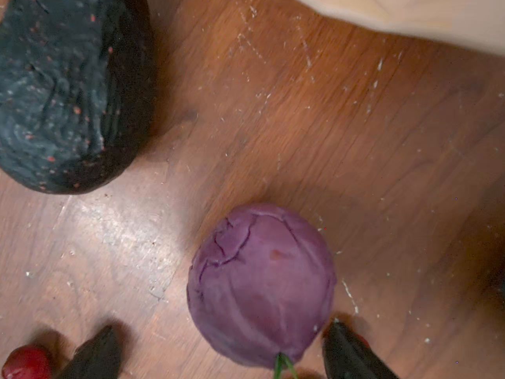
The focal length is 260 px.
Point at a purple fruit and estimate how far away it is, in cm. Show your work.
Location: (263, 271)
Edge pixels: (216, 350), (308, 222)
Span in the image = sqrt((308 - 216)^2 + (350 - 222)^2) = 158 px
Real span ≈ 5.5 cm
Distance from the camera = focal length * real span / span in the image = 260 * 5.5 / 158 = 9.1 cm
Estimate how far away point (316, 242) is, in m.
0.10
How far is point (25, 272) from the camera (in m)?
0.15
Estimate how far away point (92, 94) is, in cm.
8.5
